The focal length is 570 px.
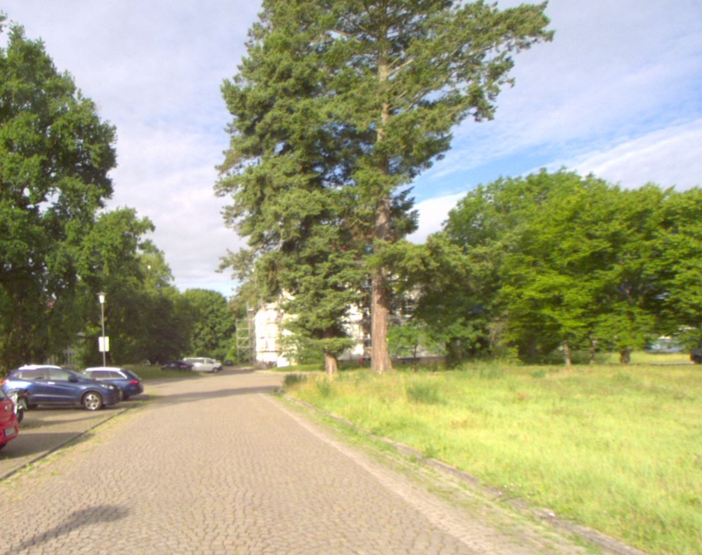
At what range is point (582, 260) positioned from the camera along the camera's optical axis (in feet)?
124

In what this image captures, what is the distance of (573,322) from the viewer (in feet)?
122

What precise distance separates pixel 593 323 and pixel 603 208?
7680 millimetres

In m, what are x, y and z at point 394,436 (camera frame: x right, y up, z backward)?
(0.70, -2.93, -10.77)

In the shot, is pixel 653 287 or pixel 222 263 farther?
pixel 653 287

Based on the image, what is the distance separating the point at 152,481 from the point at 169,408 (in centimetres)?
1195

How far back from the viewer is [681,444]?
10.7m

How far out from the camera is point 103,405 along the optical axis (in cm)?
1749

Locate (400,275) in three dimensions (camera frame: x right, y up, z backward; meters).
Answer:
(2.07, -0.02, -31.05)

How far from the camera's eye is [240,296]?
117ft

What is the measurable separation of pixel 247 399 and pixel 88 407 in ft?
23.8

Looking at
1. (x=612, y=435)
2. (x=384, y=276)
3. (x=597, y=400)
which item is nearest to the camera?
(x=612, y=435)

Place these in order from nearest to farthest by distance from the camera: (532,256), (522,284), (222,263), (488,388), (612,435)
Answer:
(612,435) < (488,388) < (222,263) < (532,256) < (522,284)

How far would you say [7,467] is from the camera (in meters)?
8.07

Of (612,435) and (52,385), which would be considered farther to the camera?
(52,385)

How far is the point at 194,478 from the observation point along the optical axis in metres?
7.41

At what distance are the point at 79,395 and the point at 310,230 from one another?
17784mm

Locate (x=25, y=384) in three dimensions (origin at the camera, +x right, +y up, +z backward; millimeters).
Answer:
(-11013, -3463, -16924)

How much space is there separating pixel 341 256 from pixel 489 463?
24849 millimetres

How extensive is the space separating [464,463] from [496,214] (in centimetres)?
4951

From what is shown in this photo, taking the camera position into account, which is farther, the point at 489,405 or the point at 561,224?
the point at 561,224

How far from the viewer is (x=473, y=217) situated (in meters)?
61.4

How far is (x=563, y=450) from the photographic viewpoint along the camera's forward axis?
9394mm
